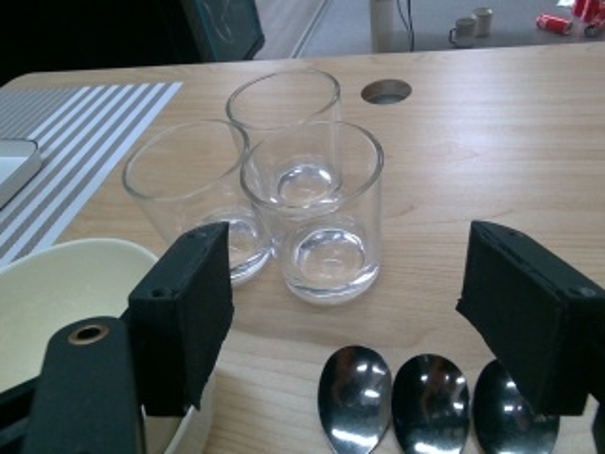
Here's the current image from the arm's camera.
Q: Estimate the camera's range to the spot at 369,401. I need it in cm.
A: 18.8
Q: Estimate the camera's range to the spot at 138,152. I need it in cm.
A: 24.4
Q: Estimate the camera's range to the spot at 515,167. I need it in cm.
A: 30.1
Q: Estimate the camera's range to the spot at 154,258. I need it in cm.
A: 17.2
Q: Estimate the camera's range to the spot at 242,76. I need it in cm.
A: 48.3
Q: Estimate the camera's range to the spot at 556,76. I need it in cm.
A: 37.3
